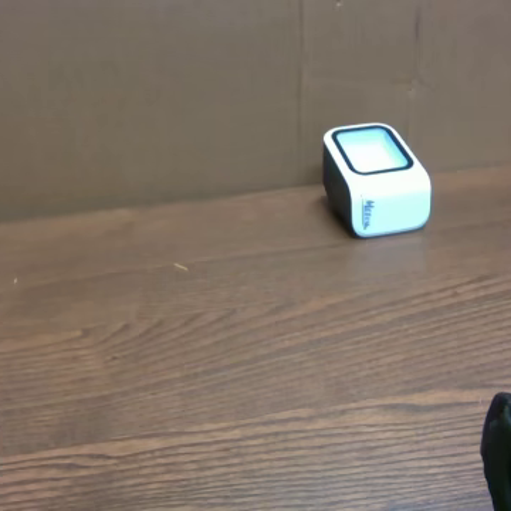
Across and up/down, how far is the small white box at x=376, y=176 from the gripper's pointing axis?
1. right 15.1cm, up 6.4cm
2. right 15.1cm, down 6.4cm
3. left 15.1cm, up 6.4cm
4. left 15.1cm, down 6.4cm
2
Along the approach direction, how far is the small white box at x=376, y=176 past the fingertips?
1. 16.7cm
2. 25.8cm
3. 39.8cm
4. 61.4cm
3
